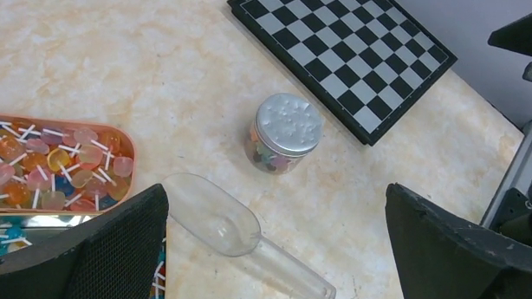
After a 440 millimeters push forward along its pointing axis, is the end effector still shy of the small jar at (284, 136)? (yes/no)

no

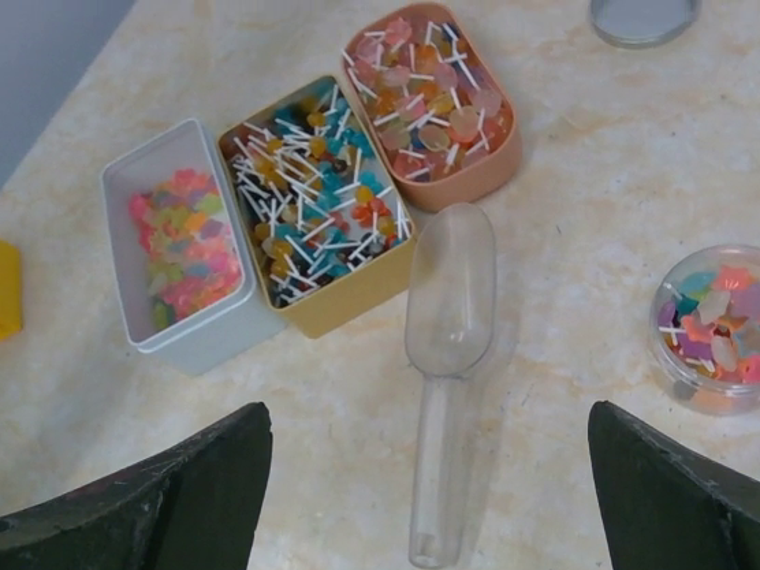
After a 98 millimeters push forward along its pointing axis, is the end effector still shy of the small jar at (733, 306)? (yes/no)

yes

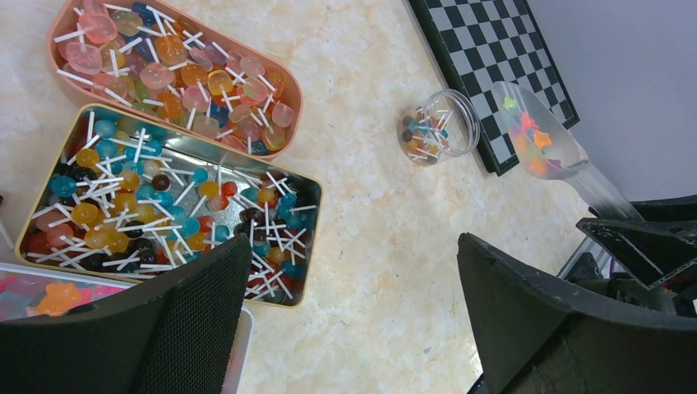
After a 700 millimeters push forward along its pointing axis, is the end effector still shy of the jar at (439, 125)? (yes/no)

no

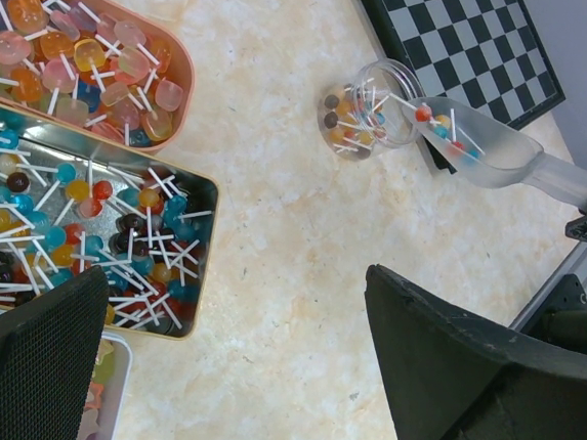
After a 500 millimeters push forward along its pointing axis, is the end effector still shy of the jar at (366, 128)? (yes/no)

no

